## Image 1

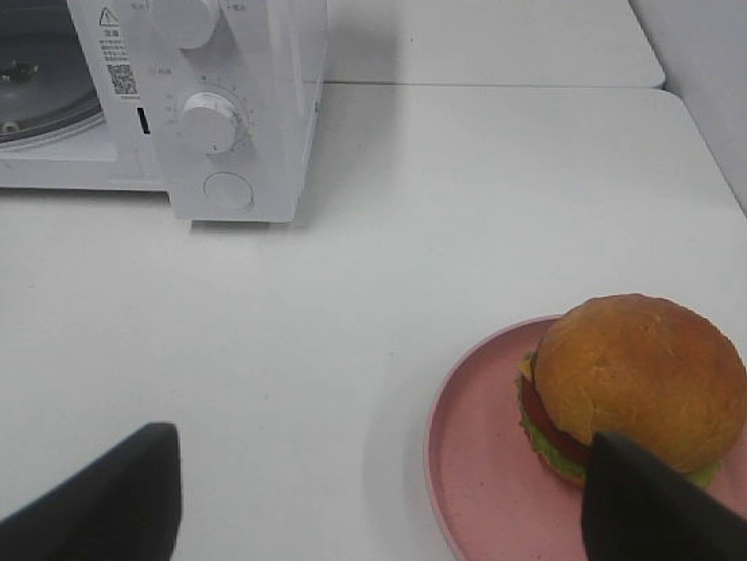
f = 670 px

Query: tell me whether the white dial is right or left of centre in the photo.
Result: left
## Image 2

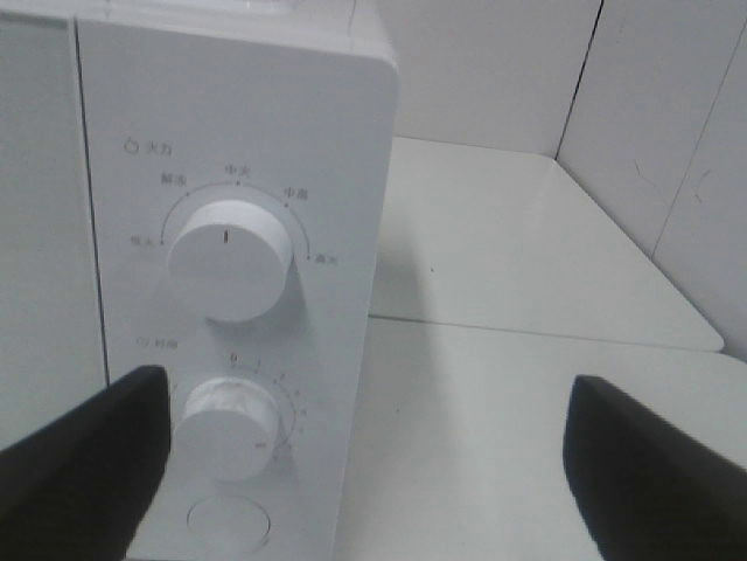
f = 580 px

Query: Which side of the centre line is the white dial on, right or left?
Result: left
